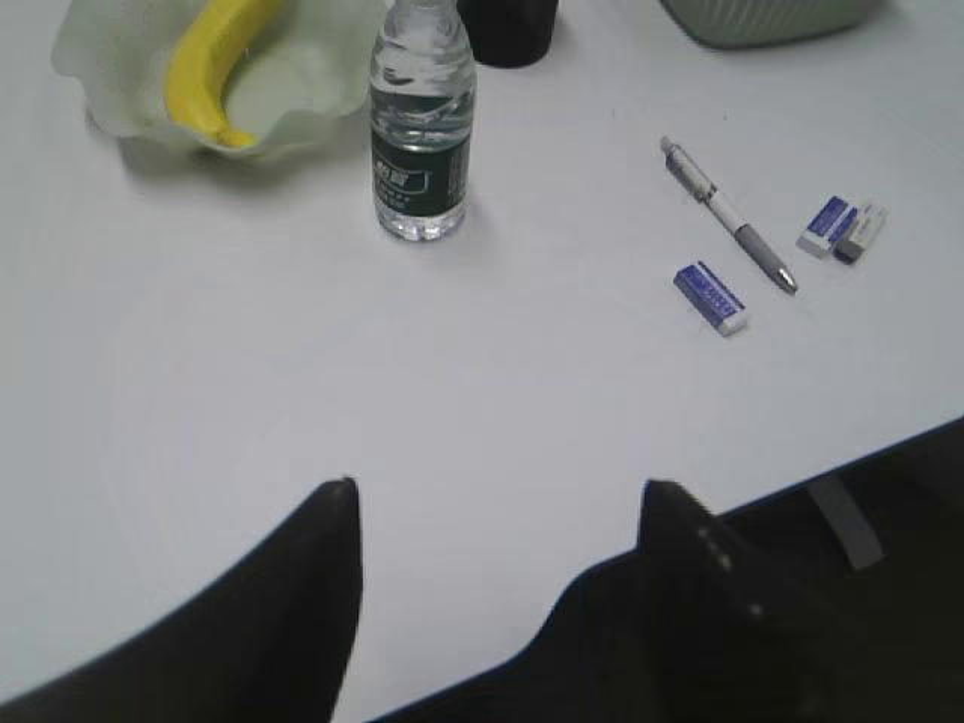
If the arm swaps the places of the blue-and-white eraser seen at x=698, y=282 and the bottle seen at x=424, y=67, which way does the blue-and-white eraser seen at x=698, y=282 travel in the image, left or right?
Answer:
Left
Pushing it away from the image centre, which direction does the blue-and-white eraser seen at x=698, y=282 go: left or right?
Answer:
Right
